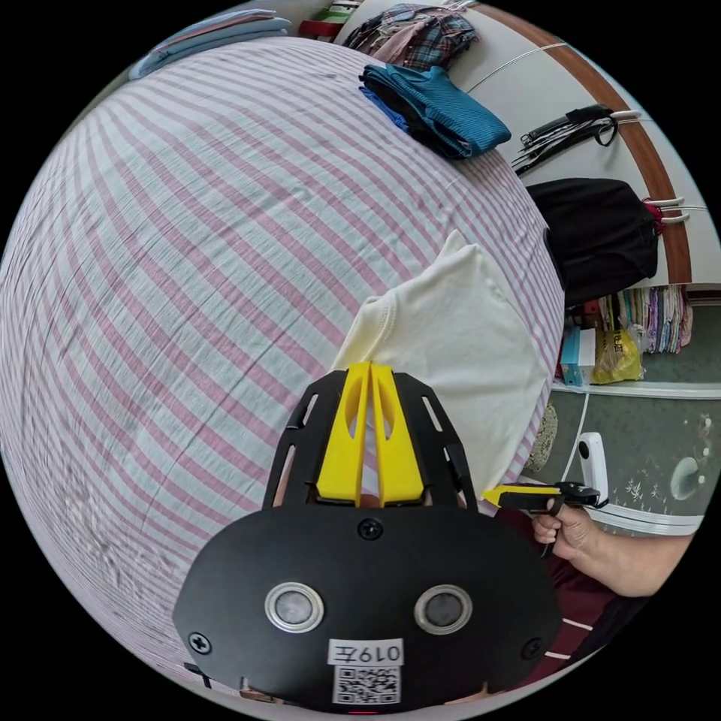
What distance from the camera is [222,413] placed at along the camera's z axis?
0.126 m

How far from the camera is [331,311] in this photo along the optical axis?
0.158m

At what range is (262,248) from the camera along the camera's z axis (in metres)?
0.136

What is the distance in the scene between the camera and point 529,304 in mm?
277

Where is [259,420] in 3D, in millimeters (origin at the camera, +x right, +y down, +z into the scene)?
(-75, 40, 136)

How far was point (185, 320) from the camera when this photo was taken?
4.50 inches

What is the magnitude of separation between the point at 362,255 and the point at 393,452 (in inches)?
6.16

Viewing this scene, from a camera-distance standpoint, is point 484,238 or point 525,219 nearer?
point 484,238

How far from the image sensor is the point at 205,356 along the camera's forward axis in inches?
4.79

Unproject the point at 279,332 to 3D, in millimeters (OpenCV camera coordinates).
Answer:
(-61, -23, 142)

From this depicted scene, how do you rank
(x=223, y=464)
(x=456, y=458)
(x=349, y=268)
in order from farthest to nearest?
(x=349, y=268), (x=223, y=464), (x=456, y=458)

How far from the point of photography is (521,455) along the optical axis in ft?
0.882

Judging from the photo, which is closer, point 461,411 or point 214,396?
point 214,396

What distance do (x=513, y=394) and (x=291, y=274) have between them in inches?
11.10

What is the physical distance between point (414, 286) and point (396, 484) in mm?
144

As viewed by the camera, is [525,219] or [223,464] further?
[525,219]

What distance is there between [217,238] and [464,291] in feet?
0.730

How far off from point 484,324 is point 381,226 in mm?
144

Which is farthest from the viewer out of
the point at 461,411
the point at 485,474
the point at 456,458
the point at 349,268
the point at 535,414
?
the point at 535,414

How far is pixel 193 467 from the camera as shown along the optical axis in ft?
0.374

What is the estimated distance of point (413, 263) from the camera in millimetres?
187

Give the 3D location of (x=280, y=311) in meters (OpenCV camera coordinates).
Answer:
(-0.061, -0.038, 0.143)

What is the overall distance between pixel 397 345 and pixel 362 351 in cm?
2.8
